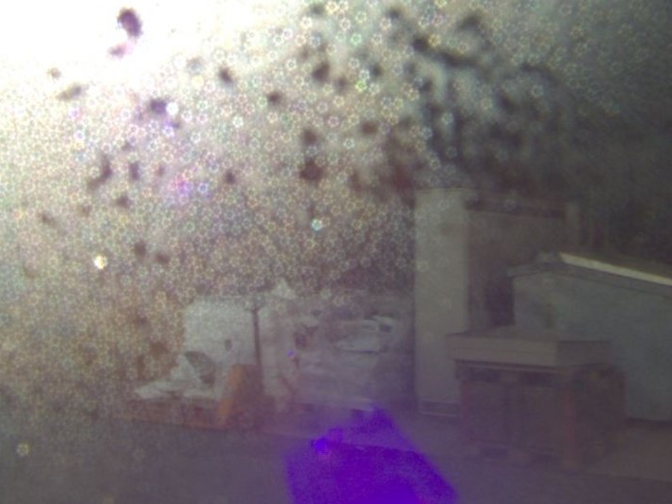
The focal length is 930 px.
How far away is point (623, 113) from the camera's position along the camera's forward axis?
64.2ft

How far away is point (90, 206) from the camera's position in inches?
385

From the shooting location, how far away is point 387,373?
826cm

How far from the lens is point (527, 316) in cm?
834

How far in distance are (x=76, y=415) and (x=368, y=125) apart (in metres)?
14.4

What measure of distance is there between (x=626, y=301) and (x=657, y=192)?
13132 mm

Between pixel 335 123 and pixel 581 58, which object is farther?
pixel 335 123

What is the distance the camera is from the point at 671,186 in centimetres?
2013

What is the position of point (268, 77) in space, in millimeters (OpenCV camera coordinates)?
(-1321, -3235, 17878)

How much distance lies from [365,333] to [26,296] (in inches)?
161

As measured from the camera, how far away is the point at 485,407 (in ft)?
21.9

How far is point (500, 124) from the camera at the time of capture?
2106 centimetres

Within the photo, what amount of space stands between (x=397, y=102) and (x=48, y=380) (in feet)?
39.1

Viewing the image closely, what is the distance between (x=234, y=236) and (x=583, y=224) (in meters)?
4.33

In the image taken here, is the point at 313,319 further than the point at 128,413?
Yes

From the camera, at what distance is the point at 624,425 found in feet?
23.6

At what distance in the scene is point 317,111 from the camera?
2039 centimetres

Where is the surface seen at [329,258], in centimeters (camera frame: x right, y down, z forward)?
(-11, 7, 1183)

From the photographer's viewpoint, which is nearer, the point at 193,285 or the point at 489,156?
the point at 193,285

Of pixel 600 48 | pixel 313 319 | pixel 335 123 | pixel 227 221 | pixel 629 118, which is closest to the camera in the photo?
pixel 313 319

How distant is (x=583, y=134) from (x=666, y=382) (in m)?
13.9

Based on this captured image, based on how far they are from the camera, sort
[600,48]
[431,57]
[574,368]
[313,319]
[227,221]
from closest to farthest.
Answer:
[574,368], [313,319], [227,221], [600,48], [431,57]

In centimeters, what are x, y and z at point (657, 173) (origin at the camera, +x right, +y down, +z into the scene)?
(663, -158, 2027)
